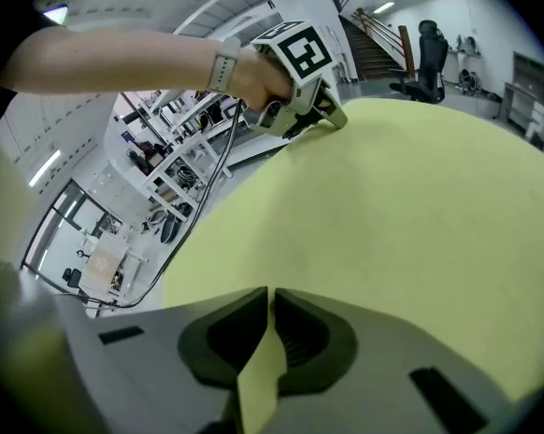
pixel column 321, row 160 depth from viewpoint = 19 cm
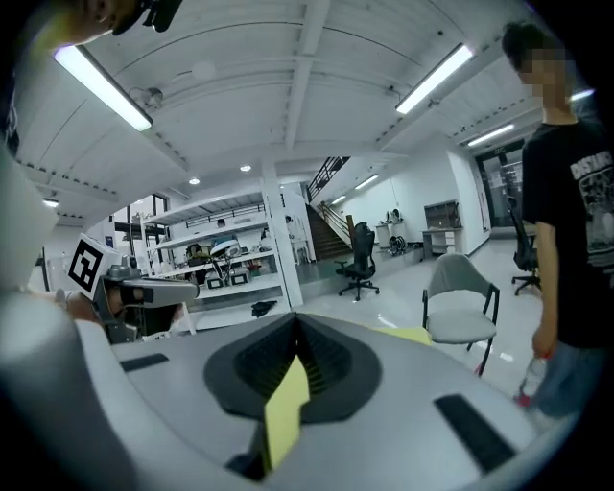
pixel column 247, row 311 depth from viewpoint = 201 cm
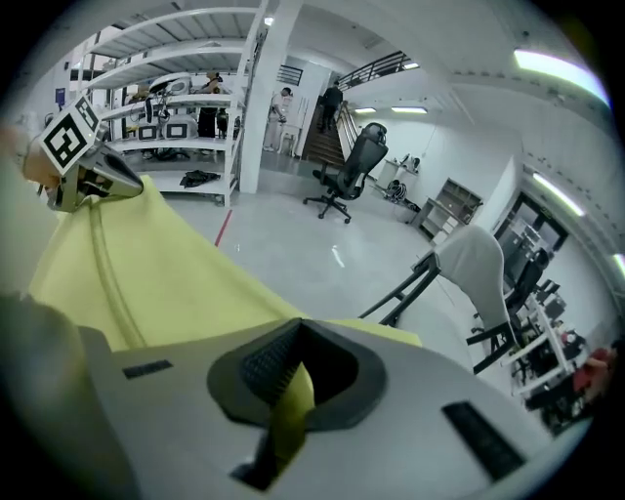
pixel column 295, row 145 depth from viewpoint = 311 cm
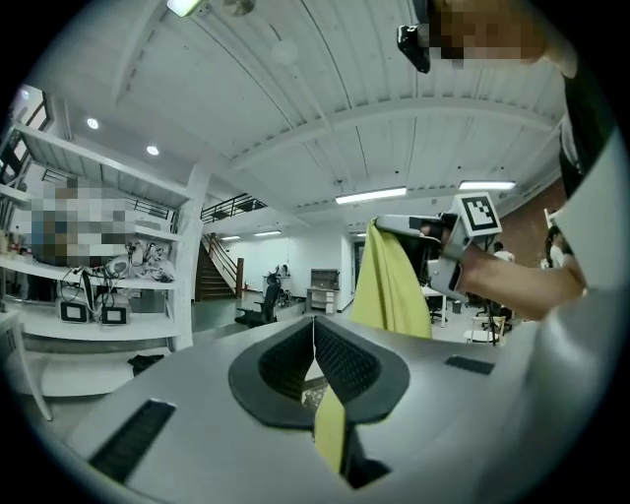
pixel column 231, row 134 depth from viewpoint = 150 cm
